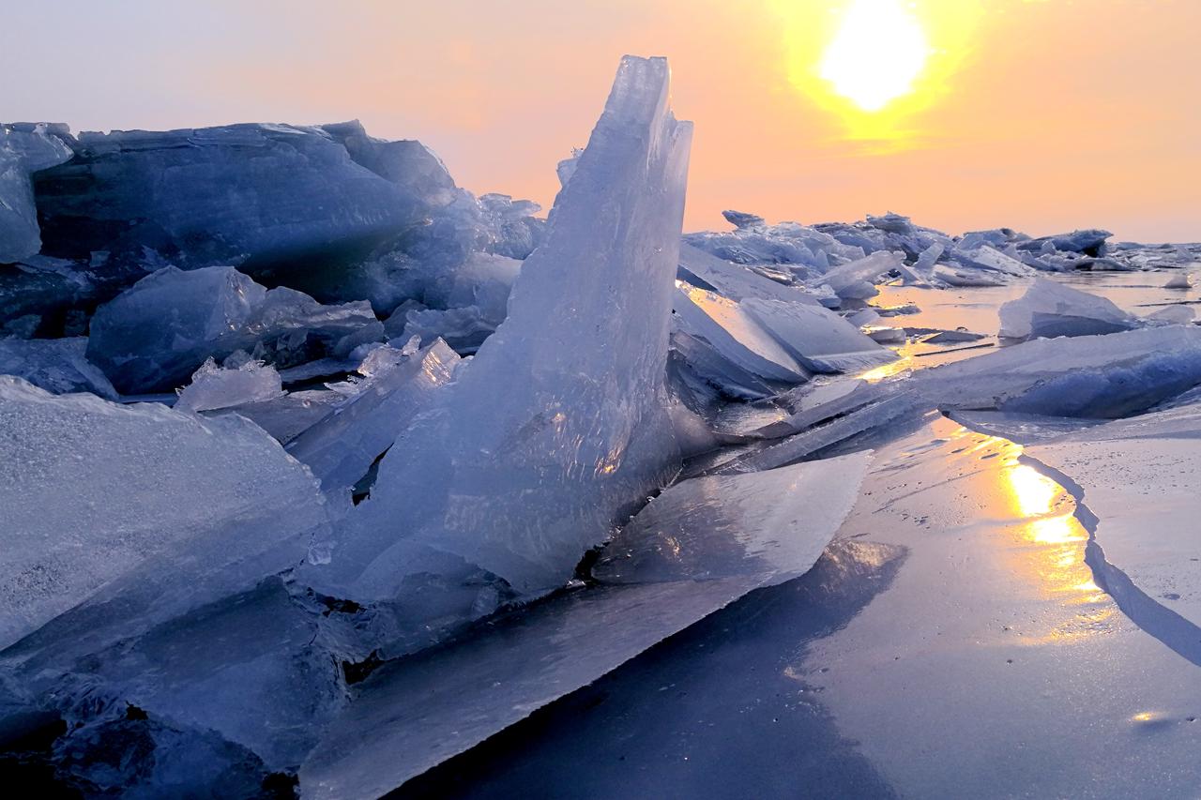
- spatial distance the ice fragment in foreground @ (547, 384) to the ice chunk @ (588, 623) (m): 0.3
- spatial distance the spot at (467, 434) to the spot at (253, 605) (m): 0.4
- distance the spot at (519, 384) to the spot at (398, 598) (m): 0.3
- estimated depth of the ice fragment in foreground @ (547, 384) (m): 1.6
